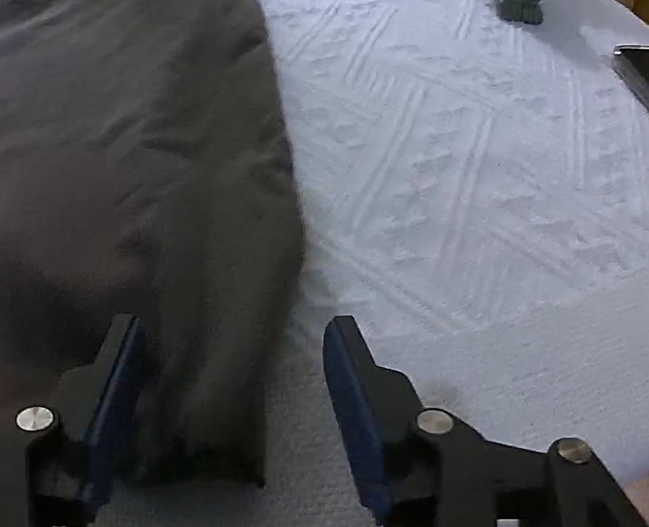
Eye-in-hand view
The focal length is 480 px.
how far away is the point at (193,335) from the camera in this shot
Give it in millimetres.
The camera is 131 mm from the point at (193,335).
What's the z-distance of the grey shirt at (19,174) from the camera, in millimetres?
The camera is 174 mm from the grey shirt at (19,174).
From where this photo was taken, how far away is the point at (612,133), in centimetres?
Depth: 19 cm.
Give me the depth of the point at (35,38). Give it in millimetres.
Somewhere near 245 mm.
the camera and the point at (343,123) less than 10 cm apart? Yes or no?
No
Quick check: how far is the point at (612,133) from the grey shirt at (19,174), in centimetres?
I'd say 26 cm.
